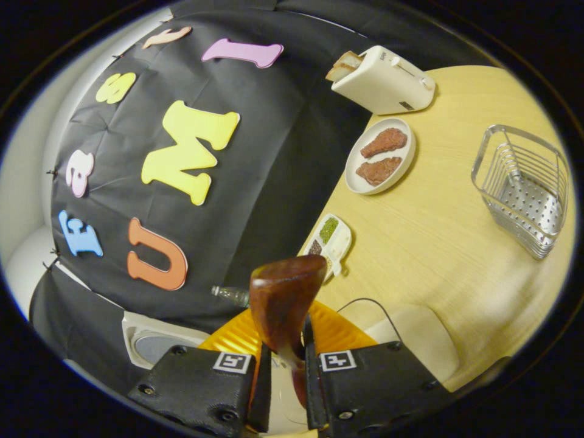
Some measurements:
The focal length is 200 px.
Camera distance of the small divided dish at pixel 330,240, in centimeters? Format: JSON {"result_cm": 46.9}
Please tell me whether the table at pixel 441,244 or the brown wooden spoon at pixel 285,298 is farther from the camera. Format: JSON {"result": "table"}
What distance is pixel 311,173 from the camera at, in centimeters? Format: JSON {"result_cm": 61.5}
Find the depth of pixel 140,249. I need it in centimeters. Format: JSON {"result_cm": 59.0}
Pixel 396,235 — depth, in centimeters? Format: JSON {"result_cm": 29.8}
